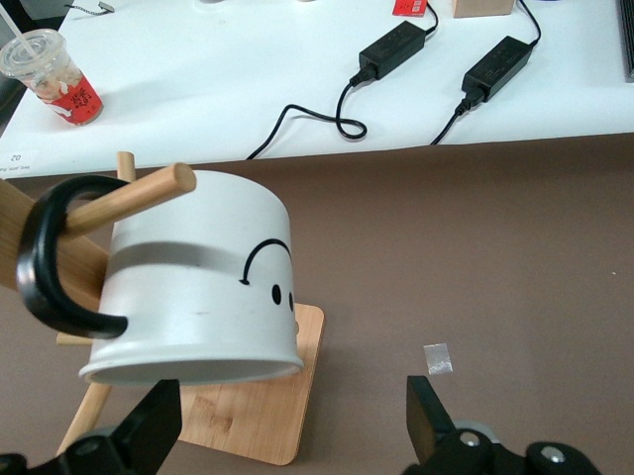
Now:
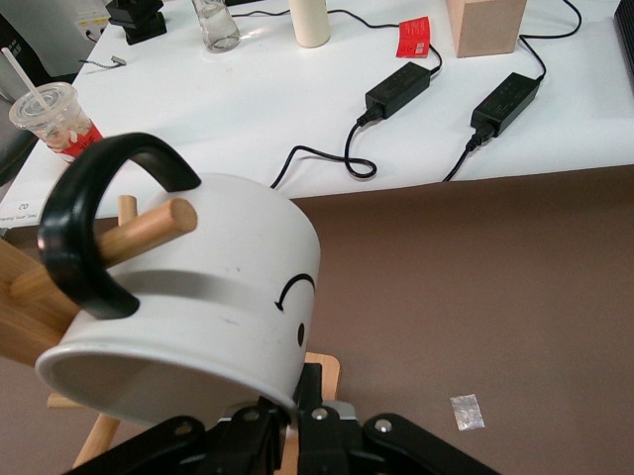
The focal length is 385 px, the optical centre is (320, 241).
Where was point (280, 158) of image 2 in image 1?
[272, 117]
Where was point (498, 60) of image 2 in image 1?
[495, 22]
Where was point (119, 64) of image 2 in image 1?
[107, 11]
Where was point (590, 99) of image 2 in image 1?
[581, 66]
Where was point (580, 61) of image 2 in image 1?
[575, 26]
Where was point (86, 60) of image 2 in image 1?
[72, 5]
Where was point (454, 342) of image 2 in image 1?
[430, 297]
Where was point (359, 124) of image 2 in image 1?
[351, 84]
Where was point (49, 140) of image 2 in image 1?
[38, 90]
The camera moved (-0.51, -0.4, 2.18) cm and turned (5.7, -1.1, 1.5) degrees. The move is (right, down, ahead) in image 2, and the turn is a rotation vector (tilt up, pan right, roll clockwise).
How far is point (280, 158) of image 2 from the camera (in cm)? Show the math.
Same point in image 1: (272, 117)
Lens distortion: small
Without the rotation = (272, 117) rotated by (-5.7, 1.1, -1.5) degrees = (278, 159)
Parallax in x = 278 − 280 = -2 px, too small to triangulate
Depth ≈ 59.1 cm
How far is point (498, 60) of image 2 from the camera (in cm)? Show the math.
Same point in image 1: (495, 22)
Lens distortion: small
Without the rotation = (495, 22) rotated by (-5.7, 1.1, -1.5) degrees = (490, 64)
Parallax in x = 490 − 498 = -8 px, too small to triangulate
Depth ≈ 64.4 cm
